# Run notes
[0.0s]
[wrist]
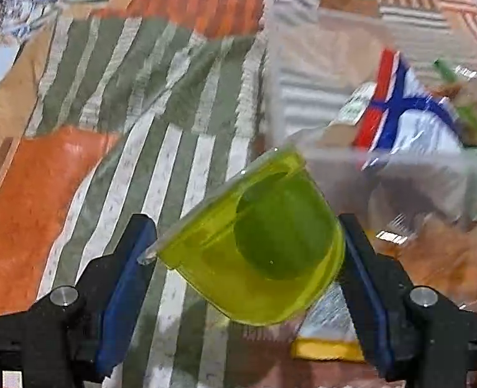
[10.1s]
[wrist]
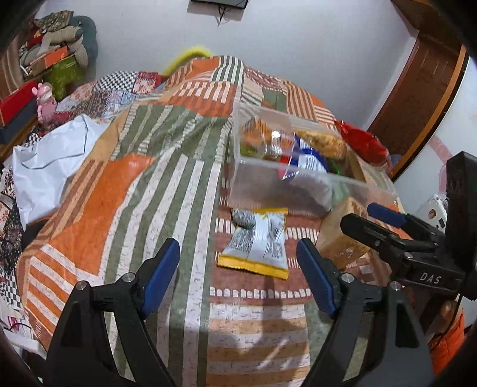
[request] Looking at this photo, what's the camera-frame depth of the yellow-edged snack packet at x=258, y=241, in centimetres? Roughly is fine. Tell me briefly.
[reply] I'd estimate 15 centimetres.
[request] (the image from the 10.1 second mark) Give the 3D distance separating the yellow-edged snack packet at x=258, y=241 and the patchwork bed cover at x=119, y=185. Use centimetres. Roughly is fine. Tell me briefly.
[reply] That's roughly 18 centimetres.
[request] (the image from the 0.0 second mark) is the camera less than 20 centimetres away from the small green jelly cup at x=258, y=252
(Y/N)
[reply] Y
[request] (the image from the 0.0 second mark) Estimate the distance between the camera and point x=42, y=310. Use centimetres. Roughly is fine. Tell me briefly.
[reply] Estimated at 7 centimetres.
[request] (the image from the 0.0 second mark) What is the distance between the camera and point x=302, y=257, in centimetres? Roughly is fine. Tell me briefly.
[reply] Approximately 9 centimetres.
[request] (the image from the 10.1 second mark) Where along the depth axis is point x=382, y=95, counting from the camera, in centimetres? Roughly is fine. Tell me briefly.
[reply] It's about 147 centimetres away.
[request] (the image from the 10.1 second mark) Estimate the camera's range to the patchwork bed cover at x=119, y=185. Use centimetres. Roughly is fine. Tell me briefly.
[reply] Roughly 20 centimetres.
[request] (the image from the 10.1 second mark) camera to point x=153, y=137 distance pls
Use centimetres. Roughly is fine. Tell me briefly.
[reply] The camera is 24 centimetres from point x=153, y=137.
